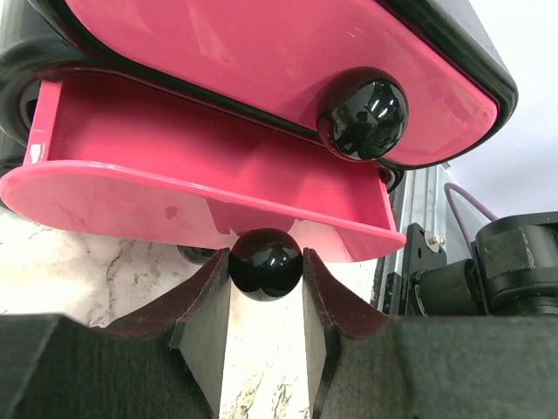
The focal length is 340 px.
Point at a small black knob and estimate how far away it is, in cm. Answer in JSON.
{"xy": [266, 257], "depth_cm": 12.9}
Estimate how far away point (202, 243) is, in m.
0.155
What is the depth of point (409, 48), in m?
0.106
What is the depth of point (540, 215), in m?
0.281
